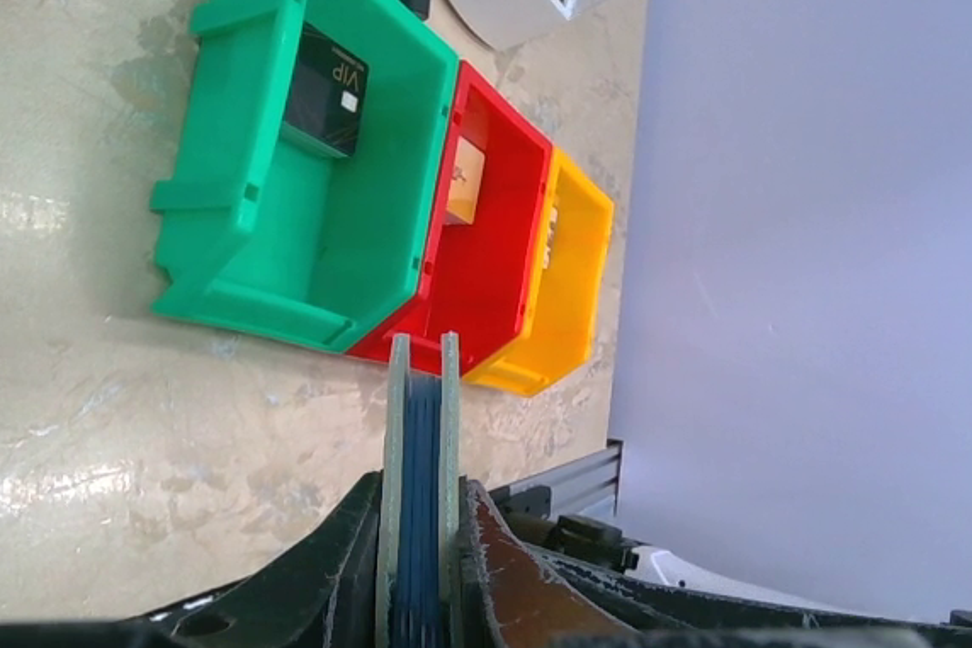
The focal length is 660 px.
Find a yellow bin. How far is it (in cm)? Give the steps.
Location: (553, 344)
Opposite edges: (516, 393), (597, 187)
Size in pixels = √((597 − 516)² + (393 − 187)²) = 221 px
True size ≈ 18.3 cm
Distance from the camera = focal length × true size ÷ size in pixels = 660 × 18.3 ÷ 221 = 54.7 cm
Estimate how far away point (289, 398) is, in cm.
41.0
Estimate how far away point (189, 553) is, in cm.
36.5
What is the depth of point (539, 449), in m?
0.69
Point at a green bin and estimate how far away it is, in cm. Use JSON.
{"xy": [291, 244], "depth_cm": 39.2}
